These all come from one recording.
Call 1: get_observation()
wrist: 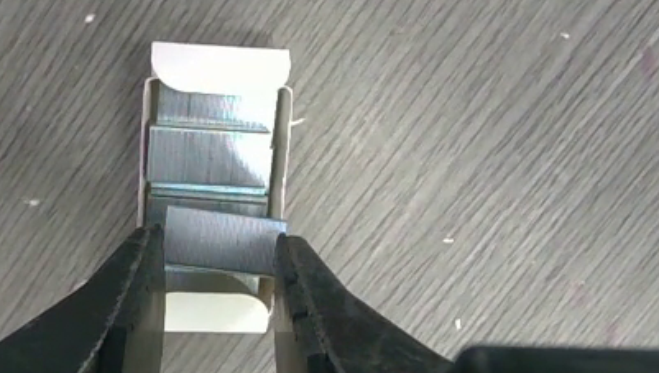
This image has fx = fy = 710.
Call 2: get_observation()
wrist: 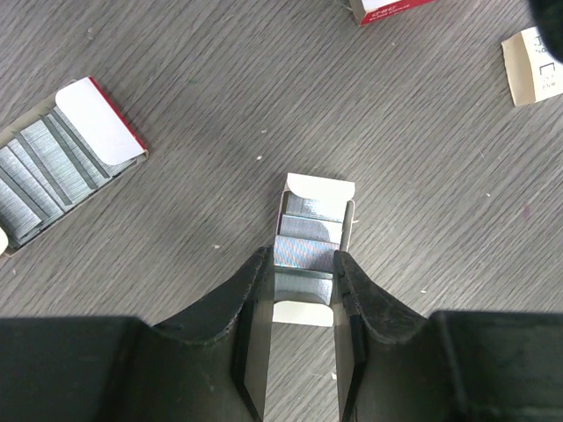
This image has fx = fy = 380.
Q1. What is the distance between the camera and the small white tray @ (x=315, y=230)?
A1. 16.1 cm

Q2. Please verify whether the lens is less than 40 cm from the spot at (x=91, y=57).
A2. yep

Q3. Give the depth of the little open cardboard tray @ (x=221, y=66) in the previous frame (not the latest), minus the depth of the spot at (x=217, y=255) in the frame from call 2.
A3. -3.3 cm

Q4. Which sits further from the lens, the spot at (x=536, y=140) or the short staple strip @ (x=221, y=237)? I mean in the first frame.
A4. the spot at (x=536, y=140)

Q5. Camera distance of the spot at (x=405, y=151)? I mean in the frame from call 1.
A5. 17.5 cm

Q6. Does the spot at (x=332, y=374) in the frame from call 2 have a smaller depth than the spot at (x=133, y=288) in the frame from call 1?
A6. nope

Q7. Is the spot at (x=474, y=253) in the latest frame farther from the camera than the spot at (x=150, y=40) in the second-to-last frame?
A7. yep

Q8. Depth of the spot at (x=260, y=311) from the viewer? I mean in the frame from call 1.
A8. 15.9 cm

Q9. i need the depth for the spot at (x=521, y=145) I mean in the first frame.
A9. 18.1 cm

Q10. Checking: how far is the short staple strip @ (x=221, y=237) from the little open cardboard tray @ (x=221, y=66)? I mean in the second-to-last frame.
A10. 3.6 cm

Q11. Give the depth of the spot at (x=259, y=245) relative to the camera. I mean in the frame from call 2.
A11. 17.5 cm

